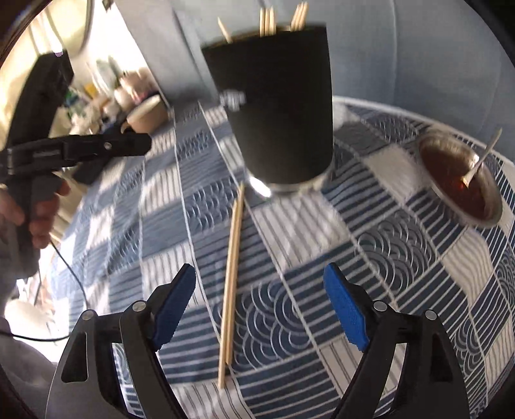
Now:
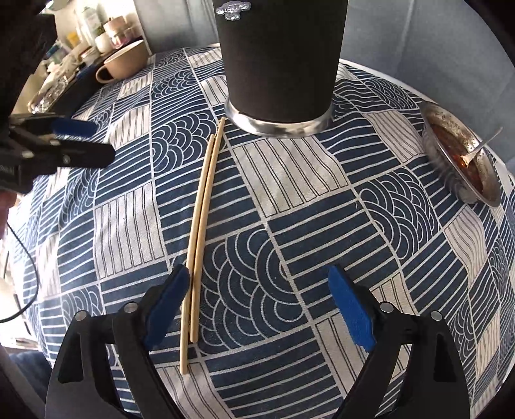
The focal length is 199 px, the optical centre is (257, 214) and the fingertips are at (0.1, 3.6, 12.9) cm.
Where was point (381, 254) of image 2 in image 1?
[375, 291]
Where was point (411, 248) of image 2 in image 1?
[405, 282]
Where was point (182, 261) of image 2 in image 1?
[220, 305]
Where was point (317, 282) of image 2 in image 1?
[321, 316]
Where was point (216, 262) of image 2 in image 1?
[245, 306]
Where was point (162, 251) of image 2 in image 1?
[202, 298]
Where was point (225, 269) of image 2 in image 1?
[252, 311]
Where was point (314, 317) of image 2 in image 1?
[319, 343]
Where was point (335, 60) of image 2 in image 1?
[328, 118]
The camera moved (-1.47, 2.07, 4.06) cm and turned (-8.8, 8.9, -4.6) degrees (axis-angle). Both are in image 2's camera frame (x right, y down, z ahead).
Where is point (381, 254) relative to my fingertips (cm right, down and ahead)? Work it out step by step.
Same point in image 1: (375, 291)
Lens distortion: noticeable, but triangulation still works here
With the camera's turn undone = (375, 291) rotated by (8.8, -8.9, 4.6) degrees = (328, 260)
Parallax in x = 328 - 381 = -53 px
Pixels from centre = 328 - 257 = 71 px
Depth = (focal length * move right - pixels from centre * move ahead) / parallax = (199 * (-1.47) - 71 * 4.06) / (-53) = (-292.53 - 288.26) / (-53) = -580.79 / (-53) = 11.0 cm
Right of the camera: about 8.2 cm
Down from the camera: about 2.6 cm
From the fingertips = (right, down, depth) - fingertips = (8.2, 2.6, 11.0) - (0.1, 3.6, 12.9) = (8.1, -1.0, -1.9) cm
Would the fingertips close on that exact spot? no
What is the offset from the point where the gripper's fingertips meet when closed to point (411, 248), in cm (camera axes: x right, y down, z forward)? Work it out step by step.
Same point in image 1: (405, 282)
Lens distortion: noticeable, but triangulation still works here
With the camera's turn undone = (405, 282) rotated by (8.8, -8.9, 4.6) degrees = (353, 254)
Parallax in x = 353 - 411 = -58 px
Pixels from centre = 353 - 257 = 96 px
Depth = (focal length * move right - pixels from centre * move ahead) / parallax = (199 * (-1.47) - 96 * 4.06) / (-58) = (-292.53 - 389.76) / (-58) = -682.29 / (-58) = 11.8 cm
Right of the camera: about 12.0 cm
Down from the camera: about 2.7 cm
From the fingertips = (right, down, depth) - fingertips = (12.0, 2.7, 11.8) - (0.1, 3.6, 12.9) = (11.9, -0.9, -1.1) cm
Would the fingertips close on that exact spot? no
